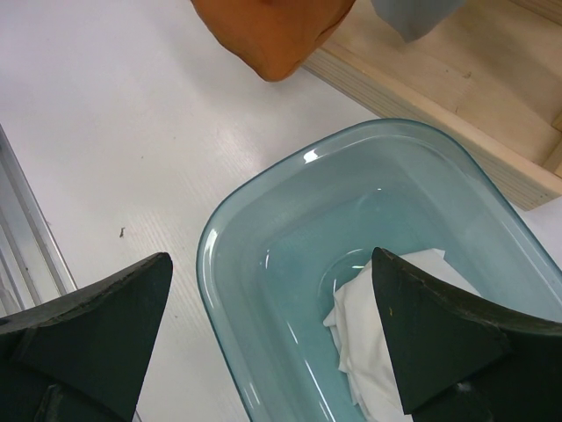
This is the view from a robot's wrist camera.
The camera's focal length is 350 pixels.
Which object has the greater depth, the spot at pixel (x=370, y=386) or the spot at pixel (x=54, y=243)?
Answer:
spot at pixel (x=54, y=243)
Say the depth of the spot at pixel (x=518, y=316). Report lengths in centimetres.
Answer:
7.8
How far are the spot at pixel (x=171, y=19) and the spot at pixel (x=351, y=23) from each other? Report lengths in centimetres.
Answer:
24.3
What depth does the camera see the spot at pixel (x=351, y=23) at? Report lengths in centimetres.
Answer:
43.3
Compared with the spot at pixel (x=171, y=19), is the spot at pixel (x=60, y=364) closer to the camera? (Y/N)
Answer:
Y
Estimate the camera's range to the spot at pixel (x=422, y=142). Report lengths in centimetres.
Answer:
29.3
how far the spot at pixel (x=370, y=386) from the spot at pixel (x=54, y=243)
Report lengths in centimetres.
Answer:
37.2
